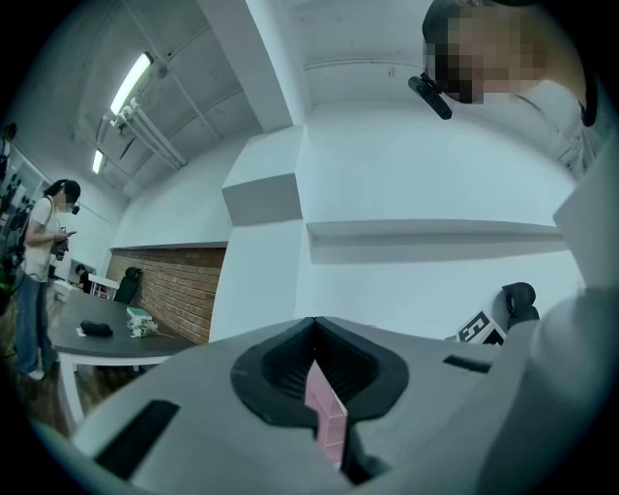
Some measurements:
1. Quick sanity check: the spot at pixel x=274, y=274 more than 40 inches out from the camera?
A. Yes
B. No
B.
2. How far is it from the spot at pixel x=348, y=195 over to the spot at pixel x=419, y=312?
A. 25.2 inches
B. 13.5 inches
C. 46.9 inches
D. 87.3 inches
A.
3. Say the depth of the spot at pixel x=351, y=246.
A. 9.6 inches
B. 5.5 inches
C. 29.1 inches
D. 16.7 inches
C.
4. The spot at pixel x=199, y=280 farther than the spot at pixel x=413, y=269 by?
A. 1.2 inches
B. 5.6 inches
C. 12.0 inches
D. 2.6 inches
C.
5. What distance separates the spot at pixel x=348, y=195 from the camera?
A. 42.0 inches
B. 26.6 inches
B.
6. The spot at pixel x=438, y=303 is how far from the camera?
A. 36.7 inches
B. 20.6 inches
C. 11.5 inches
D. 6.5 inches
B.
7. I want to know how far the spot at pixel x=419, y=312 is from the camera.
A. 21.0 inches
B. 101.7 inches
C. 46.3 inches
A.
